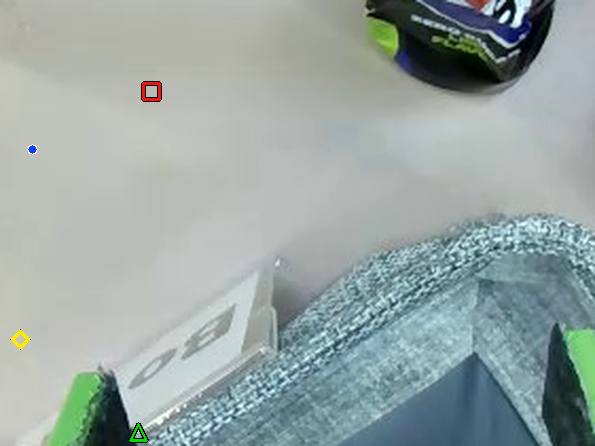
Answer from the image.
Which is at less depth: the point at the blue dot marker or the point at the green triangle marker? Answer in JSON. {"result": "point at the green triangle marker"}
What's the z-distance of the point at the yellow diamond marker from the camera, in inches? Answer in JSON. {"result_in": 10.4}
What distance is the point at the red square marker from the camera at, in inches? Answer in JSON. {"result_in": 10.2}
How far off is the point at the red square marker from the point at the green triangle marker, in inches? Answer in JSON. {"result_in": 5.0}
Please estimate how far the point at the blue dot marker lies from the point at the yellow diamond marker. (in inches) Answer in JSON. {"result_in": 2.8}
